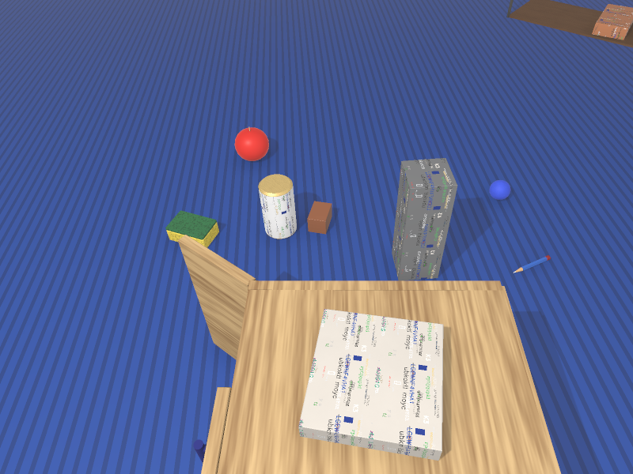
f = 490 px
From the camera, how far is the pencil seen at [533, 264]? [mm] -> Roughly 912 mm
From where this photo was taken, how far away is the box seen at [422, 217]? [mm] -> Roughly 793 mm
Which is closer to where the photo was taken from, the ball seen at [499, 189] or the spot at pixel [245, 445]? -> The spot at pixel [245, 445]
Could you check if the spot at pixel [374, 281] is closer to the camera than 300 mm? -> No
